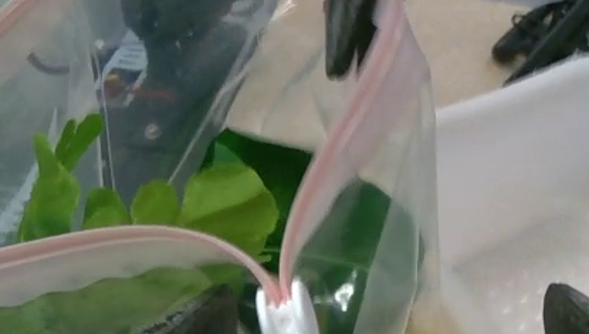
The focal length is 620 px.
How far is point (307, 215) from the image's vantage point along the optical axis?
0.142m

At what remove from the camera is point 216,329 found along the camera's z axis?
0.430 ft

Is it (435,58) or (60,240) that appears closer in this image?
(60,240)

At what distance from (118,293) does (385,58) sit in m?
0.081

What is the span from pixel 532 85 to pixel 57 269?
1.174 ft

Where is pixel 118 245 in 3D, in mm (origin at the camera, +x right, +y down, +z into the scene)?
(-36, 17, 137)

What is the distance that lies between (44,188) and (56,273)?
0.186 feet

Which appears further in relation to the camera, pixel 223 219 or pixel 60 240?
pixel 223 219

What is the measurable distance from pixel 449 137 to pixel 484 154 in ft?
0.146

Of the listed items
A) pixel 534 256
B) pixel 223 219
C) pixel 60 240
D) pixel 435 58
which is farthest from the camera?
pixel 435 58

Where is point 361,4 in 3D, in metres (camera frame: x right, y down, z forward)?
(0.017, -0.040, 0.153)

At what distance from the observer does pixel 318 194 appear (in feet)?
0.469

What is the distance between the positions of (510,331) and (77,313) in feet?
1.191

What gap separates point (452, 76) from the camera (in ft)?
2.133

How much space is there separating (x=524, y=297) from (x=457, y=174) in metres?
0.120

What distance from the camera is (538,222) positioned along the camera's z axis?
496 millimetres

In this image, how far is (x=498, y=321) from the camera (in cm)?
43.7

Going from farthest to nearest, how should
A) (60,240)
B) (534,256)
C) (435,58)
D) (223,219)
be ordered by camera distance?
(435,58) > (534,256) > (223,219) > (60,240)

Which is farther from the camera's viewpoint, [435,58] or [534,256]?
[435,58]

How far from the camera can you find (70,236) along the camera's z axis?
0.137 meters

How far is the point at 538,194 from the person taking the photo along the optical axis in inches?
19.14

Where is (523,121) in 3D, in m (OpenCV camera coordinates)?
(0.163, -0.033, 0.421)

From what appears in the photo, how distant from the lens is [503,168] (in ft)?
1.456
